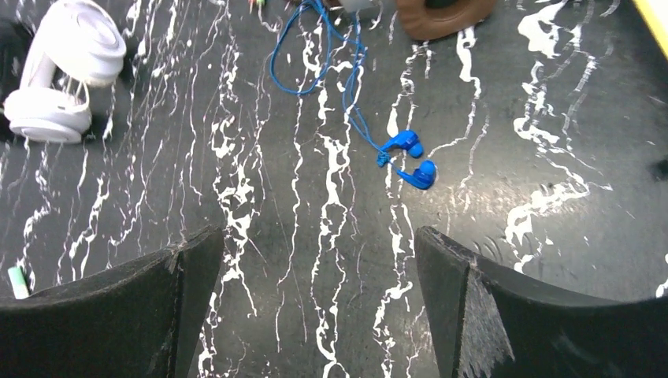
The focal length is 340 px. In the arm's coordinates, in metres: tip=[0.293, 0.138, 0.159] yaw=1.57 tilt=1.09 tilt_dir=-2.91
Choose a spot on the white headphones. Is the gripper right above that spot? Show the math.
White headphones: pixel (77, 45)
Going straight down, the gripper lands at: (394, 241)
Gap right in the image: about -0.328 m
Gap up in the image: about 0.217 m
Image right, in the arm's axes = (cos(yaw), sin(yaw)) = (cos(1.57), sin(1.57)) = (0.001, 1.000)
Image up, in the arm's axes = (-sin(yaw), cos(yaw)) = (-1.000, 0.001)
Move = gap right * image right + gap up * image up = -0.328 * (0.001, 1.000) + 0.217 * (-1.000, 0.001) = (-0.217, -0.328) m
Goal = tip + move = (0.293, 0.138) + (-0.217, -0.328) = (0.076, -0.190) m
Distance to move = sqrt((-0.217)^2 + (-0.328)^2) = 0.393 m
Lined up (within 0.02 m)? 0.393 >= 0.02, so no
